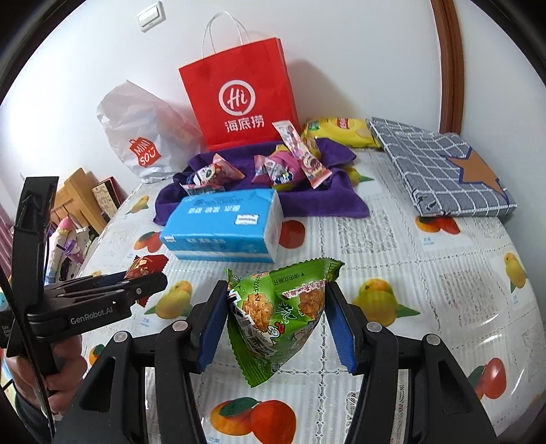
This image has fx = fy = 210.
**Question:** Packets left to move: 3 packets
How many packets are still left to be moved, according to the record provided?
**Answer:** 3 packets

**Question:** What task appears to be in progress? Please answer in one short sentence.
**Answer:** The gripper is handling a green snack packet above a table.

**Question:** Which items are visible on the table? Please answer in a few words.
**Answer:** Snack packets, blue box, cloths, bags

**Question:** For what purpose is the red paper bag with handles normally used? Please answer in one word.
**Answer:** Carrying

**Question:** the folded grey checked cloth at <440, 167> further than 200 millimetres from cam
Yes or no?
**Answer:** Yes

